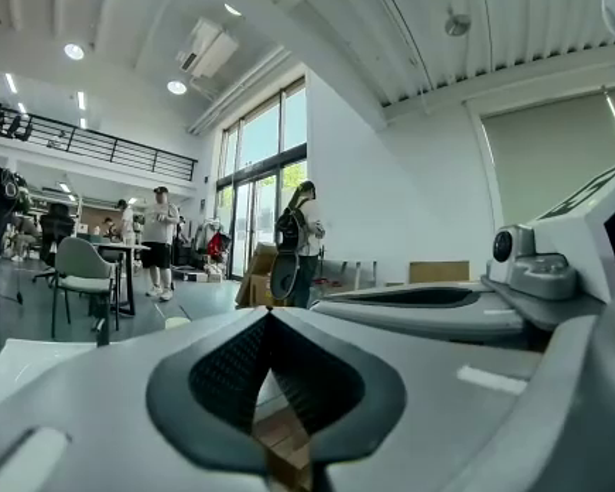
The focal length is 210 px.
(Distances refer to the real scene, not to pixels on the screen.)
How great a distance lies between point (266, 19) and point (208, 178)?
17.121ft

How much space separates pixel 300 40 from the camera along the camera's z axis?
116.6cm

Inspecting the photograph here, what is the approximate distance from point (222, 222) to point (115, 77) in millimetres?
5478

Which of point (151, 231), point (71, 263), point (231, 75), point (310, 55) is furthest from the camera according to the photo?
point (231, 75)

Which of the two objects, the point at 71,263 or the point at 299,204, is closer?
the point at 71,263

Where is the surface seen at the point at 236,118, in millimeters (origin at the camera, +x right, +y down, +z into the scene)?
(-1913, -3577, 5042)

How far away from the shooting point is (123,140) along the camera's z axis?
13.353 ft

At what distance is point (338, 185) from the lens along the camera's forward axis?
2.967 m

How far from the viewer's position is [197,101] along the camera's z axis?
5.264m

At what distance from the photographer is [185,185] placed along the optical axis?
18.700 ft

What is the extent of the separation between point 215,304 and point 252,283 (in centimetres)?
61.6

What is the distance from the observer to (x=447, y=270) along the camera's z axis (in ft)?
6.964

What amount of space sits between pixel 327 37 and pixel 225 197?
4.709m

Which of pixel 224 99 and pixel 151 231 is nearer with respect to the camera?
pixel 151 231

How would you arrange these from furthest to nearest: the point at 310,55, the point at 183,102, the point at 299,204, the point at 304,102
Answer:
1. the point at 183,102
2. the point at 304,102
3. the point at 299,204
4. the point at 310,55

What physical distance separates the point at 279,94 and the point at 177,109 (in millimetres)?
3699

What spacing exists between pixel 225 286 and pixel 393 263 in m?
3.207

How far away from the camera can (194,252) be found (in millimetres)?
5059

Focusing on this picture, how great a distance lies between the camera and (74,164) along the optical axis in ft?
10.308

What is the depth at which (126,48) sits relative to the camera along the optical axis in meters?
2.703

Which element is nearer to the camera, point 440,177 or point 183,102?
point 440,177

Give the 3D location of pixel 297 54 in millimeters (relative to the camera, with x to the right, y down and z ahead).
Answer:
(-15, -1537, 1309)

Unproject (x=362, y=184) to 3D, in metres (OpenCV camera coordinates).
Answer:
(0.747, -0.791, 2.753)
